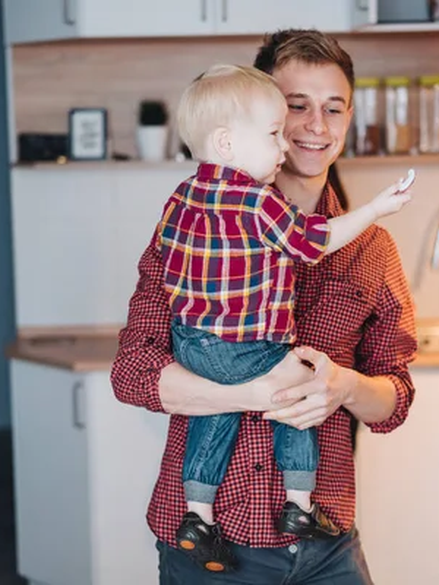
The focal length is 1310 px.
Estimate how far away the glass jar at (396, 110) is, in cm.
436.7
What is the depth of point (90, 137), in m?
4.492
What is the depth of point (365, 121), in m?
4.367
